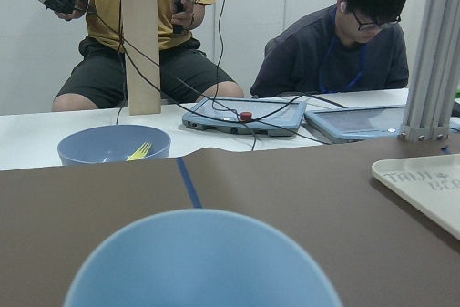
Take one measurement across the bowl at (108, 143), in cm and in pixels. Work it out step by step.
Actual span ≈ 19.8 cm
Opposite edges: (57, 148), (170, 138)
Span in pixels = √((170 − 57)² + (148 − 138)²) = 113 px
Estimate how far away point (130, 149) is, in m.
0.816
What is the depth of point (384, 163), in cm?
57.4
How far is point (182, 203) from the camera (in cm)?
51.5
